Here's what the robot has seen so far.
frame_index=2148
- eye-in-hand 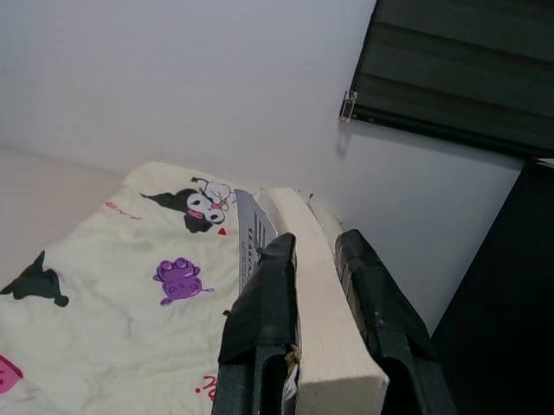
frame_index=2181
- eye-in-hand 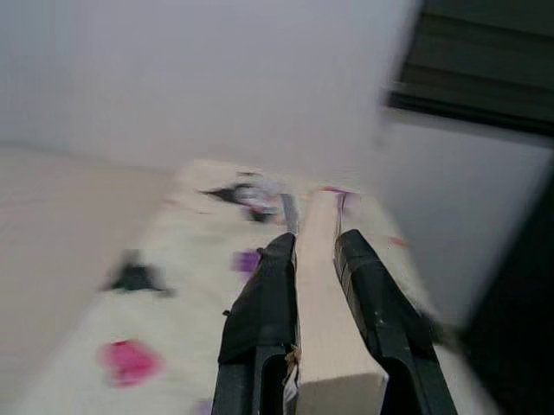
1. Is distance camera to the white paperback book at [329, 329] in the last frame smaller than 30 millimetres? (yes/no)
no
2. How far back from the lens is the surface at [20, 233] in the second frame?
Depth: 798 millimetres.
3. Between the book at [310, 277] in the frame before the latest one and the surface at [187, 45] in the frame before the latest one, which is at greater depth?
The surface at [187, 45] in the frame before the latest one is more distant.
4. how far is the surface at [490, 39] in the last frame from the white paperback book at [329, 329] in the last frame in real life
It's about 1077 millimetres.
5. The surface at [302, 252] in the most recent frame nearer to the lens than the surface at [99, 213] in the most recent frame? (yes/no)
yes
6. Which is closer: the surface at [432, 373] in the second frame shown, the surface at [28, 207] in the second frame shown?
The surface at [432, 373] in the second frame shown is in front.
